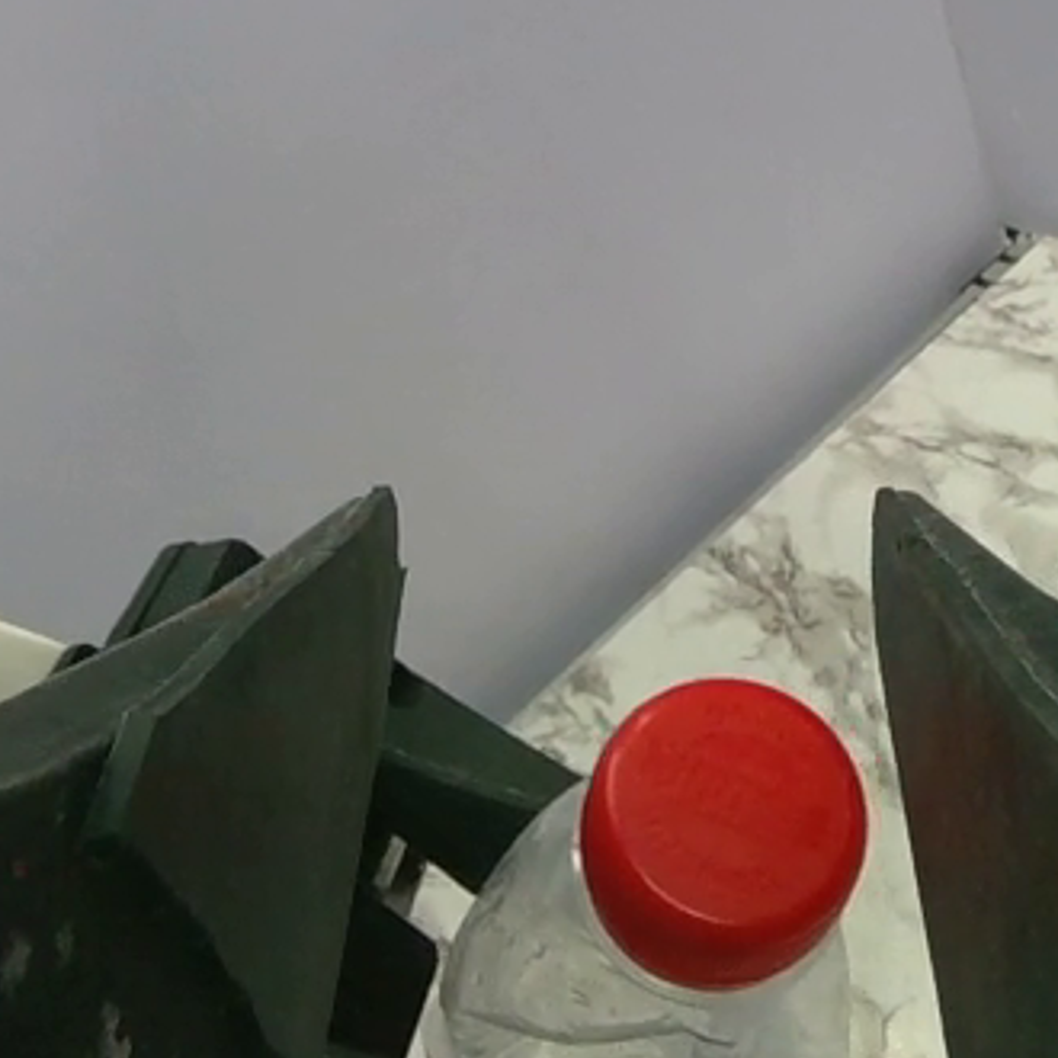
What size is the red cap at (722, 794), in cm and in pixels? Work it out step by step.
Actual size ≈ 3.3 cm
Edges: (722, 681), (722, 985)
Apparent size = 985 - 681 = 304 px
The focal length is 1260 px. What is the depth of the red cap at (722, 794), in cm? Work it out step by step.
Depth = focal length · actual size / apparent size = 1260 · 3.3 / 304 = 13.7 cm
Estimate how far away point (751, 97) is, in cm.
80.1
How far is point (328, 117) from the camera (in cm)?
63.6
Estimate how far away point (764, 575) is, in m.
0.815
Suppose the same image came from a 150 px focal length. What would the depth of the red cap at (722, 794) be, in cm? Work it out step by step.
Depth = focal length · actual size / apparent size = 150 · 3.3 / 304 = 1.6 cm
